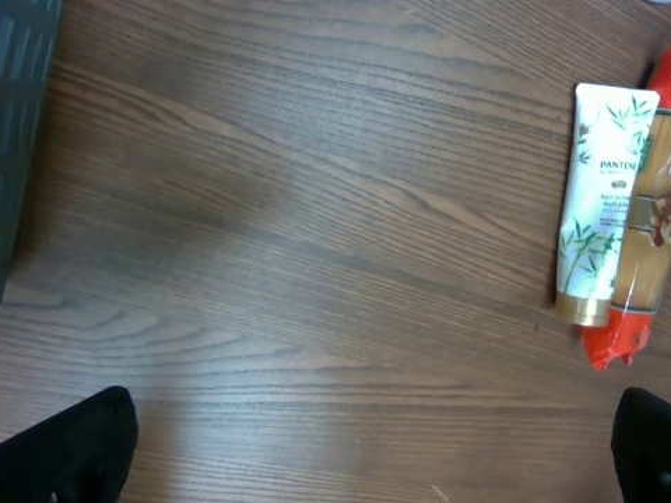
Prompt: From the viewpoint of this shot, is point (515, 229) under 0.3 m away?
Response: No.

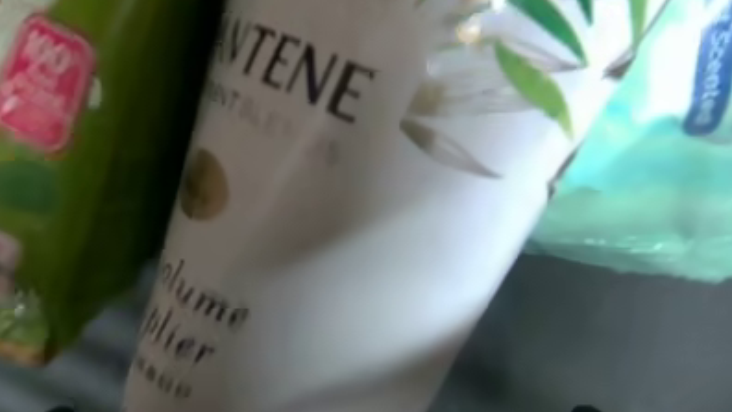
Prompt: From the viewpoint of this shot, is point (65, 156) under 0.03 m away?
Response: No.

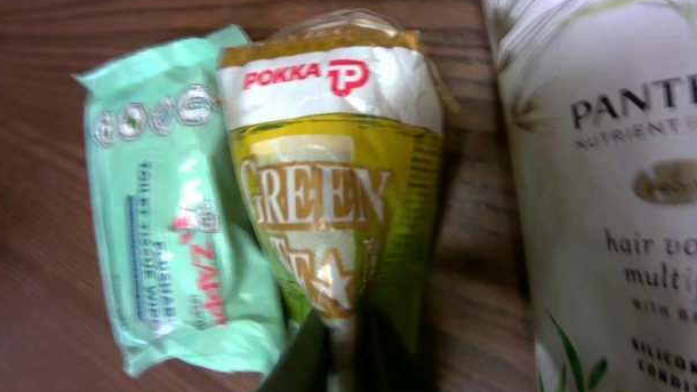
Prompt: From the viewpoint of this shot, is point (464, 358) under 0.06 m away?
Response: No.

